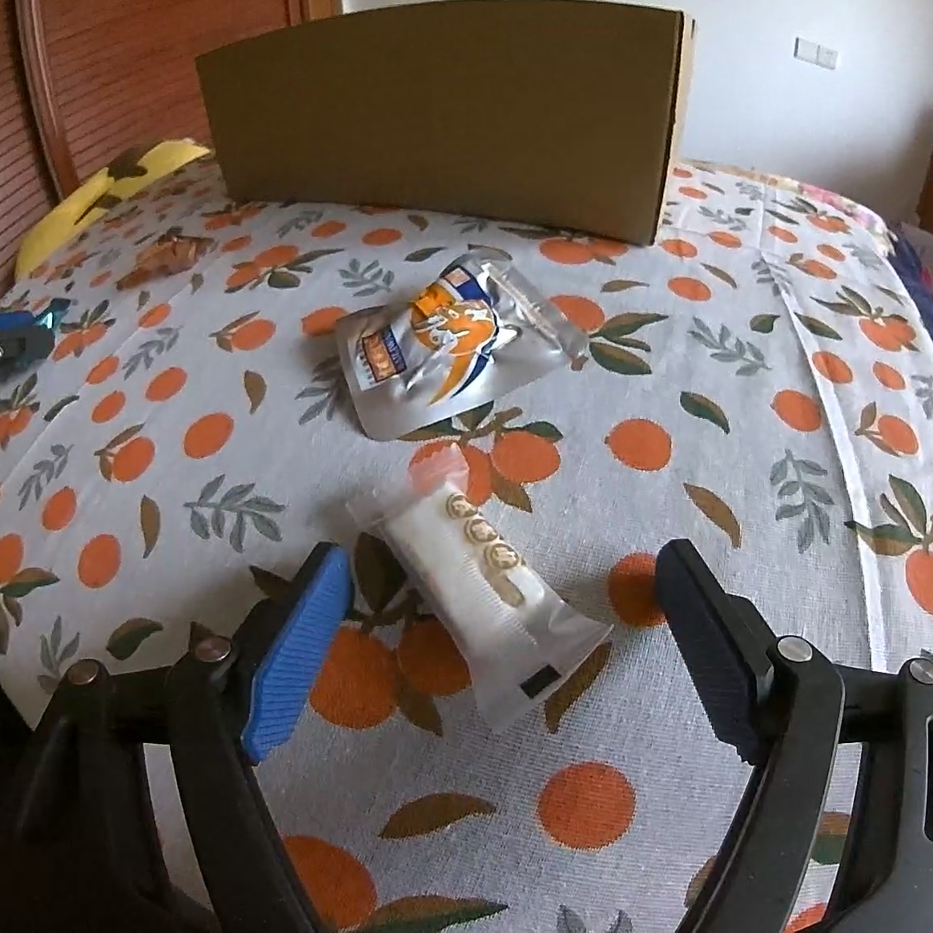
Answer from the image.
Which is farther from the spot the photo was taken from, the box or the silver-and-orange pouch?
a. the box b. the silver-and-orange pouch
Answer: a
What is the longest dimension of the silver-and-orange pouch?
a. 14 centimetres b. 8 centimetres
Answer: b
distance the silver-and-orange pouch seen at x=448, y=345 and the white snack bar seen at x=492, y=597
a. 5 centimetres b. 9 centimetres
Answer: b
